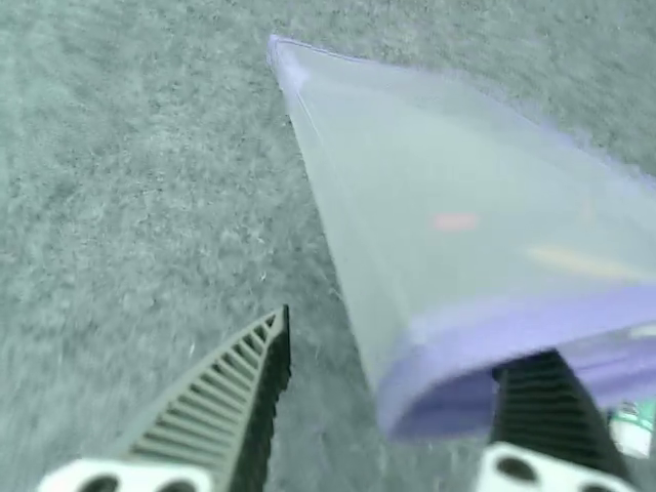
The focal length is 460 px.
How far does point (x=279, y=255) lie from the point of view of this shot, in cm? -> About 23.7 cm.
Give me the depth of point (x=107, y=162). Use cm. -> Roughly 22.6 cm from the viewpoint.
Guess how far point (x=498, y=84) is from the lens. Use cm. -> Maybe 31.2 cm.
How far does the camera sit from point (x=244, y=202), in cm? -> It's about 24.0 cm away.
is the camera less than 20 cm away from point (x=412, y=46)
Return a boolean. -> false
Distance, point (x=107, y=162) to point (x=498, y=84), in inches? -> approx 9.7 in
